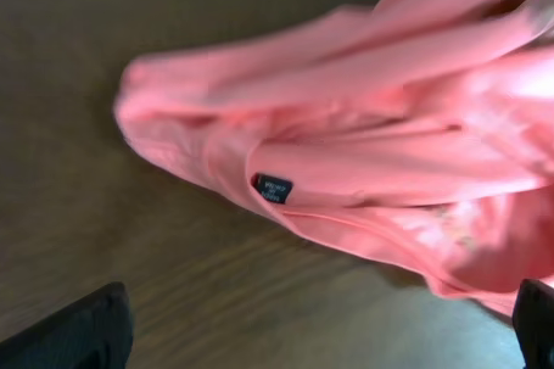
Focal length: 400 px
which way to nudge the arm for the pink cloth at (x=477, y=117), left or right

Right!

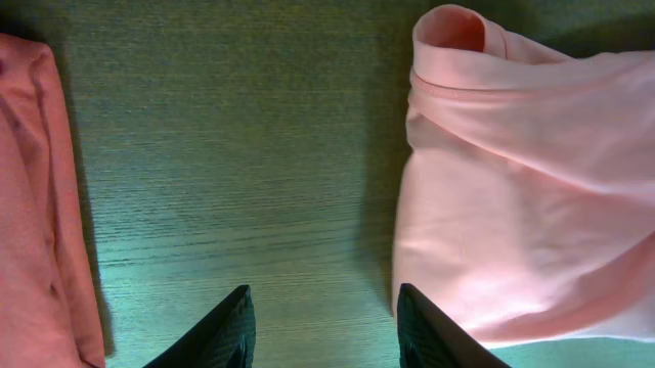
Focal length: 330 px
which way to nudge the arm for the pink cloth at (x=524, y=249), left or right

Right!

